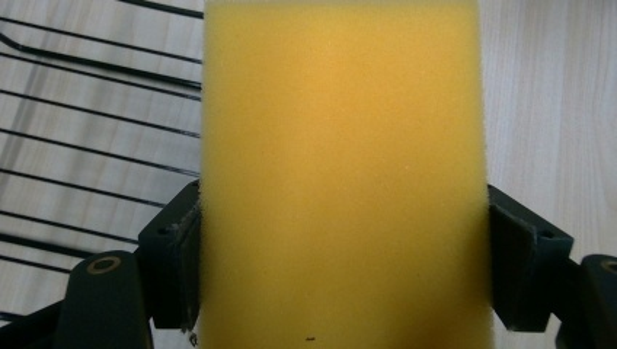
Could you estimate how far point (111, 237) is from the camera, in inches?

~6.7 inches

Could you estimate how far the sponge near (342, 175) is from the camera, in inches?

~2.8 inches

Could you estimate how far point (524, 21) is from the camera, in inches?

~7.9 inches

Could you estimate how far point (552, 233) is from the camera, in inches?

~2.6 inches

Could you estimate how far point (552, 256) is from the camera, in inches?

~2.6 inches

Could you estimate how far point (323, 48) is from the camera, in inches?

~2.7 inches

